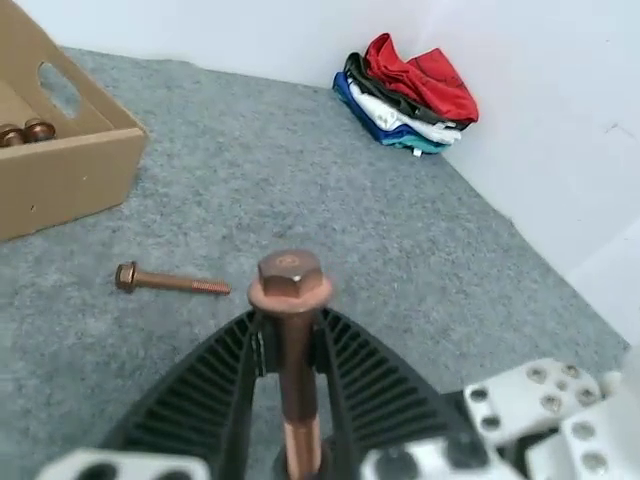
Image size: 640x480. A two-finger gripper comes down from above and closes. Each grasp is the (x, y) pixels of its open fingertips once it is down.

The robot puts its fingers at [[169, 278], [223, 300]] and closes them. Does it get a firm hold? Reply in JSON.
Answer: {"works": false, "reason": "too_narrow"}

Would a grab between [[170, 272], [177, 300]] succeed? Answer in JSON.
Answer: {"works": true}

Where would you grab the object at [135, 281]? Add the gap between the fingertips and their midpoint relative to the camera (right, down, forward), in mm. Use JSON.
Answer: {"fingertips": [[171, 267], [177, 305]], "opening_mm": 31, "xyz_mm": [-97, 31, 302]}

